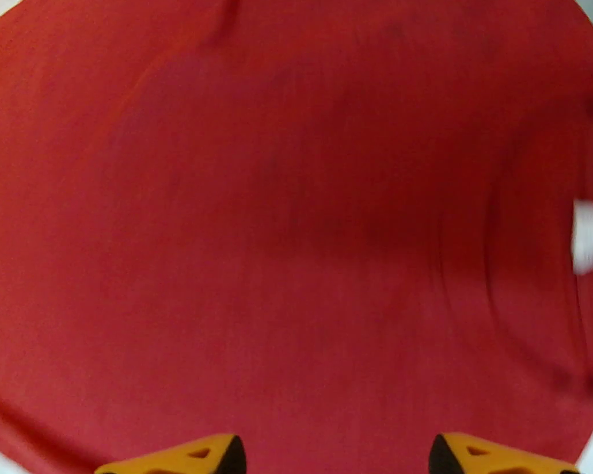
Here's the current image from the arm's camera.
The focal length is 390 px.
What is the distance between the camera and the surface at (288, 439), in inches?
around 7.2 in
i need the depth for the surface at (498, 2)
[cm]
around 16.3 cm
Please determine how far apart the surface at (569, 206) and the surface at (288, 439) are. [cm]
around 18.7 cm
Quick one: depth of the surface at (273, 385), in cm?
around 18.5 cm
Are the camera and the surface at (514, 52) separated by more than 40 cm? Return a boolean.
false
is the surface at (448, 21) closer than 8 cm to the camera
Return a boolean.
false
